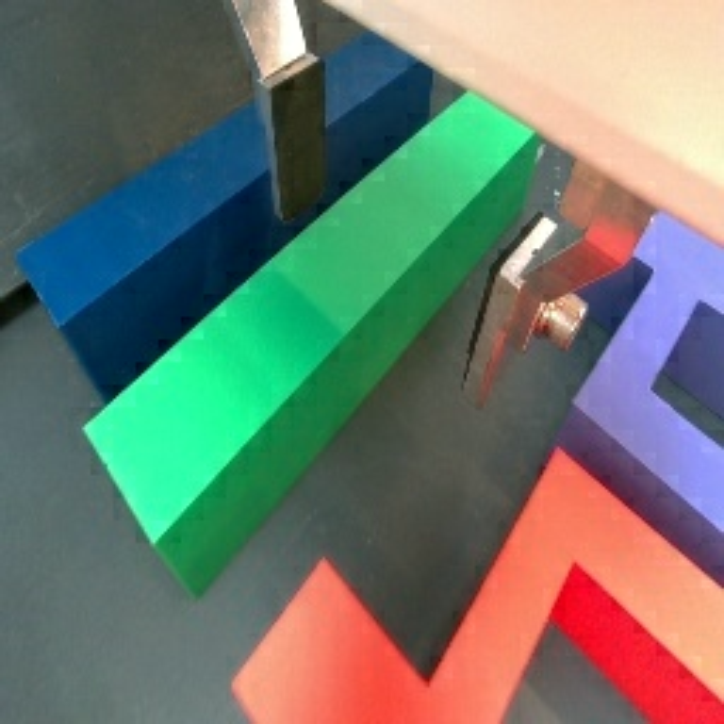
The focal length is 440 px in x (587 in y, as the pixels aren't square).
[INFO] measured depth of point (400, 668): 10 cm
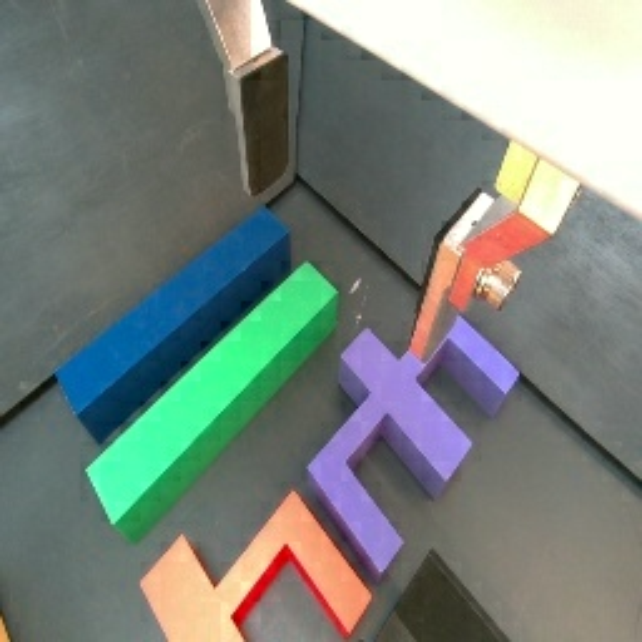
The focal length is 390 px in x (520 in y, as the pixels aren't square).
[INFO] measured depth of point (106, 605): 25 cm
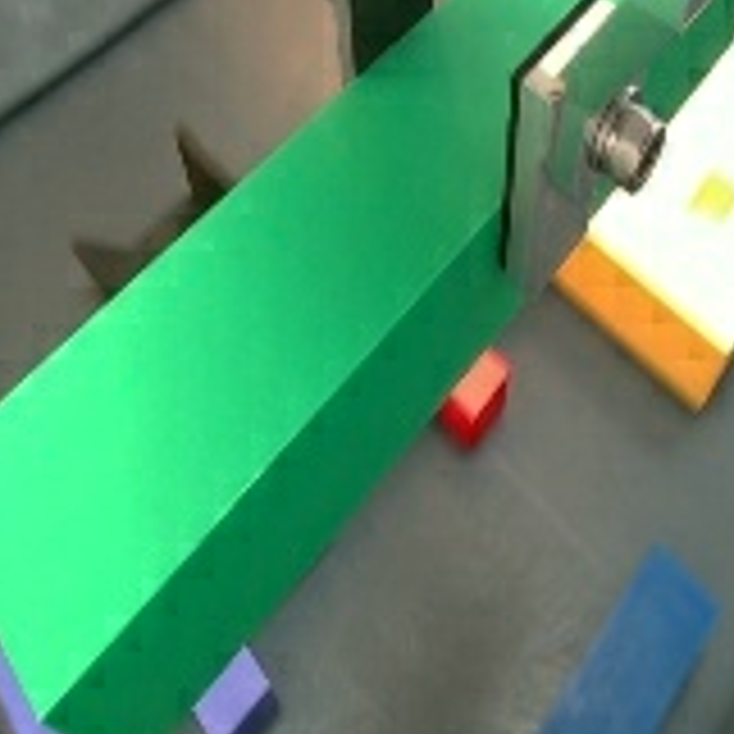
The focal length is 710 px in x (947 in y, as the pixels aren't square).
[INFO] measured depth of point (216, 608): 13 cm
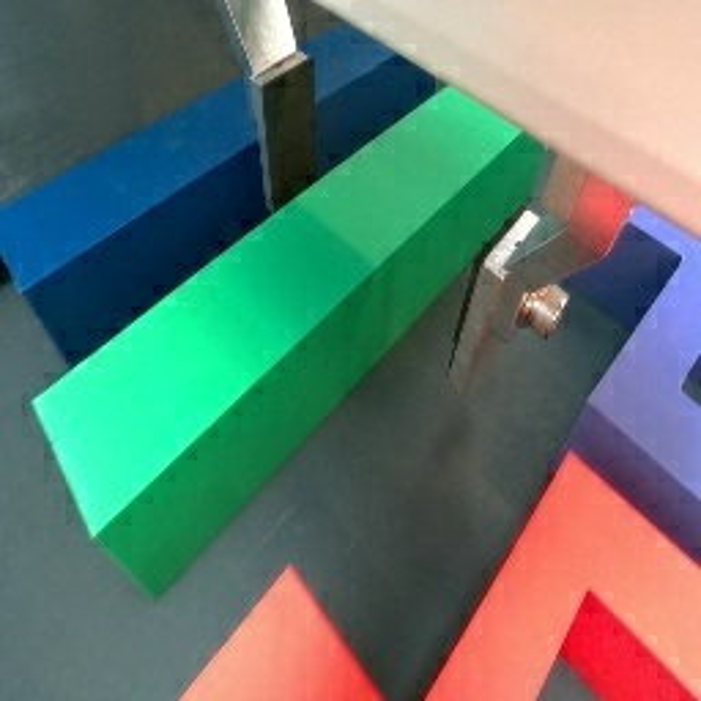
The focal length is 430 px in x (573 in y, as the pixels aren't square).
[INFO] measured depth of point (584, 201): 9 cm
